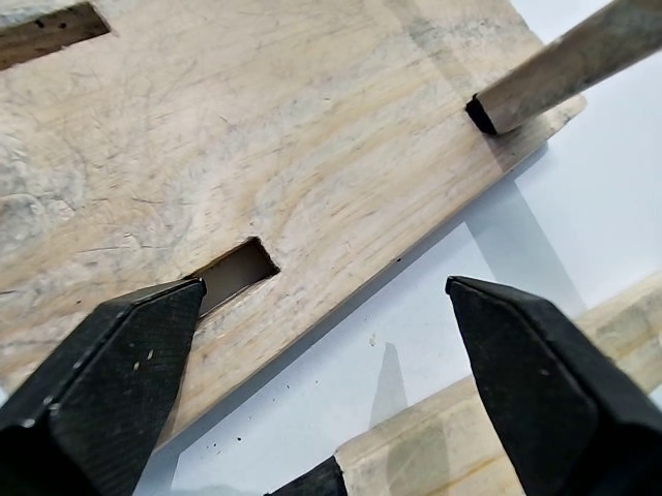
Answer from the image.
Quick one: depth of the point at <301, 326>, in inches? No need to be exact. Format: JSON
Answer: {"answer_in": 4}
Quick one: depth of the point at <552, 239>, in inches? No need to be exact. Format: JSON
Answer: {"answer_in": 7}
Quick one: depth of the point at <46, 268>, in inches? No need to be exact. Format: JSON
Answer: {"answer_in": 3}
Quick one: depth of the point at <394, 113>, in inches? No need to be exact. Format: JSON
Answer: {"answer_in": 5}
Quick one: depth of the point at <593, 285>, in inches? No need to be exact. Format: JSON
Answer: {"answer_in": 6}
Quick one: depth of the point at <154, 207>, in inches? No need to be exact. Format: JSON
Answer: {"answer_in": 4}
